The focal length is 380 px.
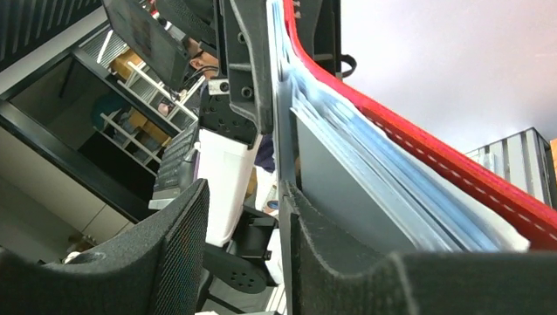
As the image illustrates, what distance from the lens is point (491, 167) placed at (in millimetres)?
628

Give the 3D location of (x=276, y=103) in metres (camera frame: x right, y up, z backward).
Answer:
(-0.001, 0.019, -0.129)

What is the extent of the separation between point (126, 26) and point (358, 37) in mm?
422

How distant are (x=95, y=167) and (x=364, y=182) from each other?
4.180 metres

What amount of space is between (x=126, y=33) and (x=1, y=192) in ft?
13.169

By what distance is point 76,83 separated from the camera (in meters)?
4.299

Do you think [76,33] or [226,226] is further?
[76,33]

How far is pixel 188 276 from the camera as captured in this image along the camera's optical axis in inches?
4.04

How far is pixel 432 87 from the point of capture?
2.062 feet

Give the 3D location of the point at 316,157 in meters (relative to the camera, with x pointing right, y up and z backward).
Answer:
(0.011, 0.000, -0.111)

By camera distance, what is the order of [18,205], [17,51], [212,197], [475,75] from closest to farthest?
[212,197]
[475,75]
[17,51]
[18,205]

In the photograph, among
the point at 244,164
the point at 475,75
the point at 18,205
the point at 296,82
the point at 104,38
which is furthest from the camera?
the point at 104,38

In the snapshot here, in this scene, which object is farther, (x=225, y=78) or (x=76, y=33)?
(x=76, y=33)

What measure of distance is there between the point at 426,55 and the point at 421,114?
118 mm

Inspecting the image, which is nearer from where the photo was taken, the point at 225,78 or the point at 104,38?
the point at 225,78

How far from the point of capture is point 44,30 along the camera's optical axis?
11.935 ft

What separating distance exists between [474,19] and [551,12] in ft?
0.286

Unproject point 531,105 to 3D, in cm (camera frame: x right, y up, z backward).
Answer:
(38.8, 8.1, -58.9)

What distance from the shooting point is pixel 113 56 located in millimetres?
4210

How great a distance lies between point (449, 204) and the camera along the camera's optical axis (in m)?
0.082

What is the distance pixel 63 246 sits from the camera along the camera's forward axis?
3928 mm

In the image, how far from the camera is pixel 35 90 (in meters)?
3.902

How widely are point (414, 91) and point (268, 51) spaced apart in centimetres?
55.2
